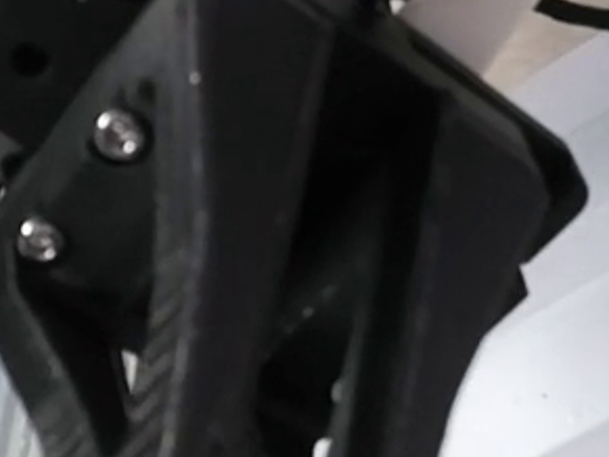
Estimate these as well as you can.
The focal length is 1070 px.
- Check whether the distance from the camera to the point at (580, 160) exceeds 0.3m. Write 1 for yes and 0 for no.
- 1
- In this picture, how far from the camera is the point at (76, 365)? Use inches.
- approximately 5.2in
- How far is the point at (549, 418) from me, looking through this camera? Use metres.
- approximately 0.376m
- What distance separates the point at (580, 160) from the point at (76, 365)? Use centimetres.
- approximately 35.2cm
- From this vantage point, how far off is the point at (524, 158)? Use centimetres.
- approximately 15.5cm
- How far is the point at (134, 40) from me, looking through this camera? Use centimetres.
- approximately 14.0cm
